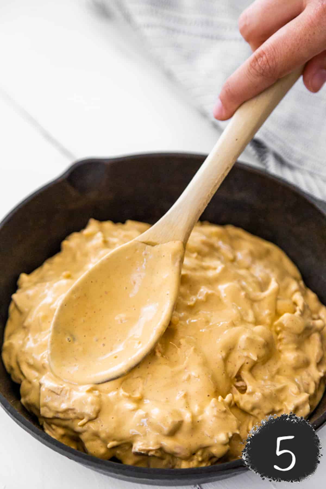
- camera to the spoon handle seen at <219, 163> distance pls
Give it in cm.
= 42.4
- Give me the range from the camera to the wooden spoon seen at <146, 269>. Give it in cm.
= 42.3
